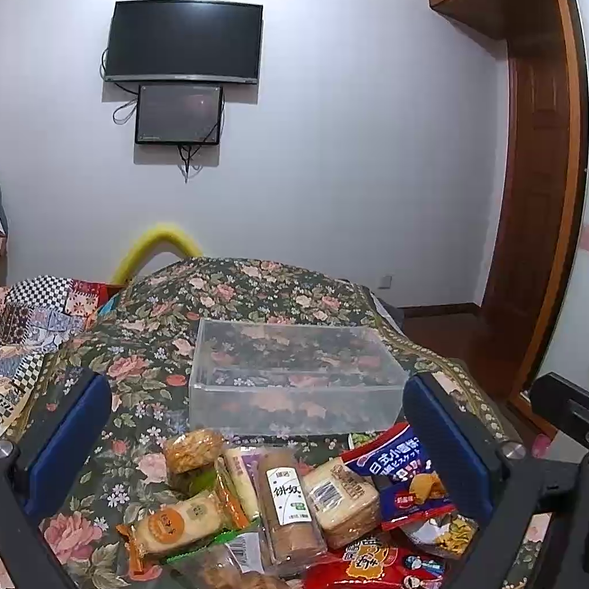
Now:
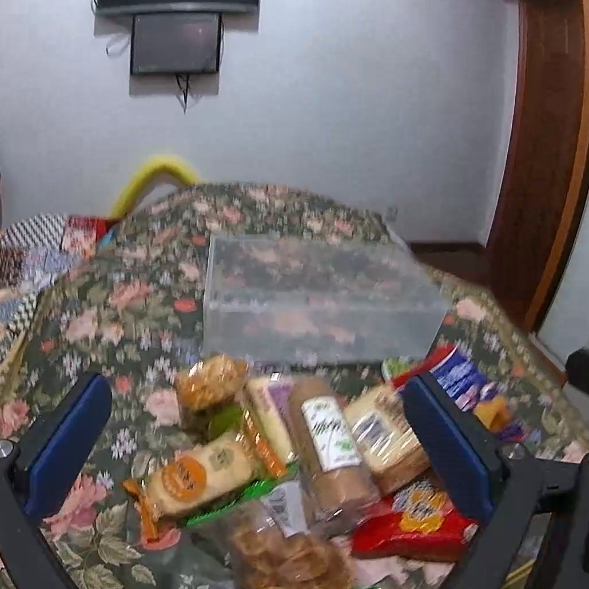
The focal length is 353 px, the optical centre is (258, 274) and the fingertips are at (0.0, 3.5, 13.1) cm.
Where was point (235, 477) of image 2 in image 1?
[207, 527]
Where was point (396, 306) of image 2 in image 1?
[368, 385]
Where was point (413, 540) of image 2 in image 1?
[358, 585]
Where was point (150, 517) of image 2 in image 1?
[136, 554]
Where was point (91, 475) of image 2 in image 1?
[90, 519]
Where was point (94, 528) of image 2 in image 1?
[90, 561]
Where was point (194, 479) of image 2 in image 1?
[174, 526]
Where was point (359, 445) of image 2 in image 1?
[314, 506]
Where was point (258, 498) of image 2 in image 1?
[224, 544]
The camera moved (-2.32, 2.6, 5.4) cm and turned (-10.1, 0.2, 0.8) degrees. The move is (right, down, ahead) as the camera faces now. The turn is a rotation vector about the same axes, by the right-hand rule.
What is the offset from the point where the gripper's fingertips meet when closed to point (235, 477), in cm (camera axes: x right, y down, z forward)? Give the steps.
Match in image 1: (207, 527)
Lens distortion: too large to triangulate
Depth by eye ≈ 19.5 cm
Right of the camera ≈ -1.5 cm
Down from the camera ≈ 12.8 cm
Offset = (right, down, depth) − fingertips = (-1.5, 12.8, 19.5) − (0.0, 3.5, 13.1) = (-1.5, 9.3, 6.4) cm
Would the fingertips close on that exact spot? no
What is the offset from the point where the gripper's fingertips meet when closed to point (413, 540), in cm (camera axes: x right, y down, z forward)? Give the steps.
Match in image 1: (358, 585)
Lens distortion: too large to triangulate
Depth by eye ≈ 15.8 cm
Right of the camera ≈ 9.8 cm
Down from the camera ≈ 16.7 cm
Offset = (right, down, depth) − fingertips = (9.8, 16.7, 15.8) − (0.0, 3.5, 13.1) = (9.8, 13.2, 2.7) cm
Would the fingertips close on that exact spot? no
